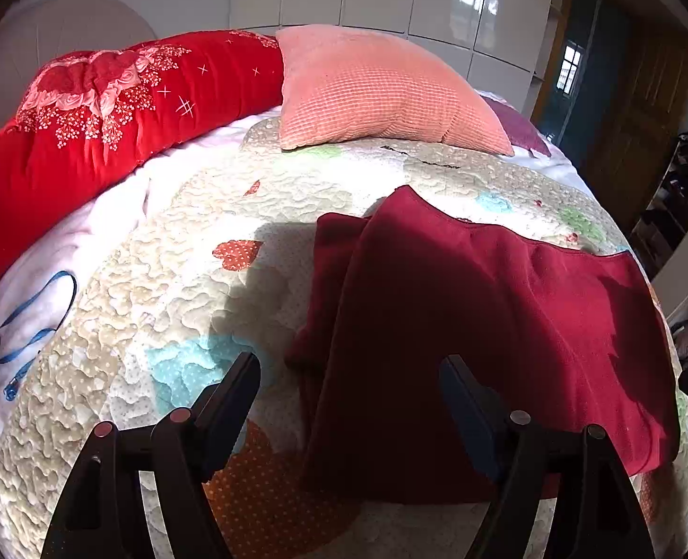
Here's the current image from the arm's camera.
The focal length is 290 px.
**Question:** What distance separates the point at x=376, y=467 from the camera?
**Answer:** 123 mm from the camera.

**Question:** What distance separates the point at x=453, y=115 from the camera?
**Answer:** 394 mm from the camera.

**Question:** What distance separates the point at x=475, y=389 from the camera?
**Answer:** 84 mm from the camera.

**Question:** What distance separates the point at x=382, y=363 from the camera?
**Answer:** 158 mm from the camera.

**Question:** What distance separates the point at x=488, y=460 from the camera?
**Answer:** 62 mm from the camera.

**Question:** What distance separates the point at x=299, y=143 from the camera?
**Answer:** 360 mm from the camera.

